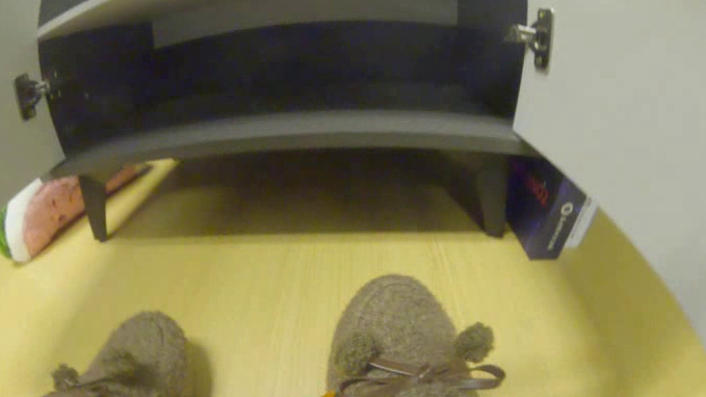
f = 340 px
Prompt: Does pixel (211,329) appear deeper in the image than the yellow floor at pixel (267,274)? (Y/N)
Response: N.

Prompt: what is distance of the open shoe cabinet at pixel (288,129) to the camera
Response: 26.3 cm.

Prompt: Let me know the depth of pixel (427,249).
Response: 31.3 cm.

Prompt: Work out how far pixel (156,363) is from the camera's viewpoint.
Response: 14.9 cm.

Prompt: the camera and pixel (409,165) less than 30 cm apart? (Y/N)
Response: N.

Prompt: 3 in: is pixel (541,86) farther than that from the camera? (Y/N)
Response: Y.

